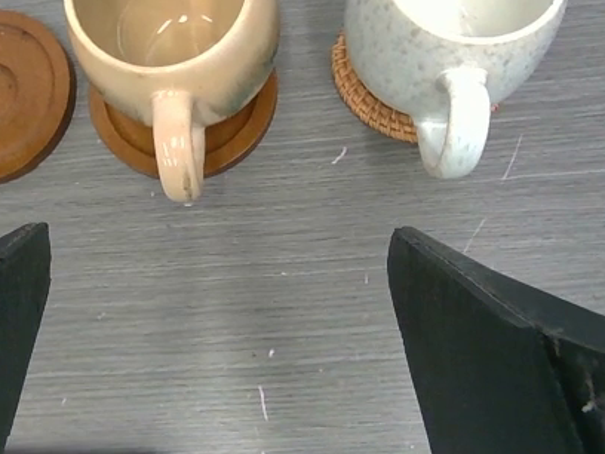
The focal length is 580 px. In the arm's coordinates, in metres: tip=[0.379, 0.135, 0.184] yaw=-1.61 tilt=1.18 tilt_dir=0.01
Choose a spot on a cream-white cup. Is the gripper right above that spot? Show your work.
Cream-white cup: pixel (458, 0)
Spot straight below the gripper: (259, 297)
Error right in the image ≈ 0.110 m
Error up in the image ≈ 0.147 m
Image right, in the arm's axes = (cos(yaw), sin(yaw)) = (cos(-1.61), sin(-1.61)) = (-0.039, -0.999)
Image up, in the arm's axes = (-sin(yaw), cos(yaw)) = (0.999, -0.039)
Move = error right * image right + error up * image up = 0.110 * (-0.039, -0.999) + 0.147 * (0.999, -0.039) = (0.143, -0.116) m
Goal = tip + move = (0.379, 0.135) + (0.143, -0.116) = (0.522, 0.019) m
Distance to move = sqrt(0.143^2 + (-0.116)^2) = 0.184 m
Lined up (within 0.02 m)? 0.184 >= 0.02, so no
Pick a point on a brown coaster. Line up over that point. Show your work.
Brown coaster: pixel (248, 125)
Spot straight below the gripper: (259, 297)
Error right in the image ≈ -0.003 m
Error up in the image ≈ 0.092 m
Image right, in the arm's axes = (cos(yaw), sin(yaw)) = (cos(-1.61), sin(-1.61)) = (-0.039, -0.999)
Image up, in the arm's axes = (-sin(yaw), cos(yaw)) = (0.999, -0.039)
Move = error right * image right + error up * image up = -0.003 * (-0.039, -0.999) + 0.092 * (0.999, -0.039) = (0.092, -0.001) m
Goal = tip + move = (0.379, 0.135) + (0.092, -0.001) = (0.471, 0.134) m
Distance to move = sqrt(0.092^2 + (-0.001)^2) = 0.092 m
Lined up before moving (within 0.02 m)? 0.092 >= 0.02, so no
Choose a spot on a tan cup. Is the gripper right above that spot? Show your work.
Tan cup: pixel (171, 8)
Spot straight below the gripper: (259, 297)
Error right in the image ≈ -0.041 m
Error up in the image ≈ 0.149 m
Image right, in the arm's axes = (cos(yaw), sin(yaw)) = (cos(-1.61), sin(-1.61)) = (-0.039, -0.999)
Image up, in the arm's axes = (-sin(yaw), cos(yaw)) = (0.999, -0.039)
Move = error right * image right + error up * image up = -0.041 * (-0.039, -0.999) + 0.149 * (0.999, -0.039) = (0.150, 0.035) m
Goal = tip + move = (0.379, 0.135) + (0.150, 0.035) = (0.529, 0.170) m
Distance to move = sqrt(0.150^2 + 0.035^2) = 0.154 m
Lined up (within 0.02 m)? 0.154 >= 0.02, so no
